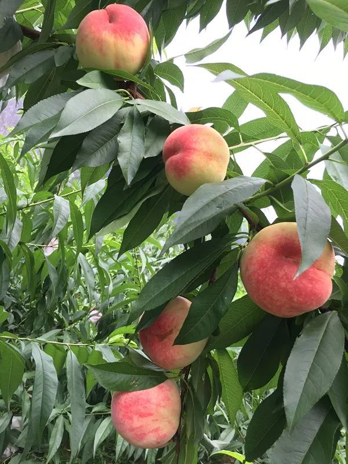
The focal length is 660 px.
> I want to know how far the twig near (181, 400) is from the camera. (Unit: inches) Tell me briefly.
Estimated at 27.4 inches.
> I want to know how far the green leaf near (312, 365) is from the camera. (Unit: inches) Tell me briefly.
Estimated at 21.5 inches.
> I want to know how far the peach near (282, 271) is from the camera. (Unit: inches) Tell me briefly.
Estimated at 22.3 inches.
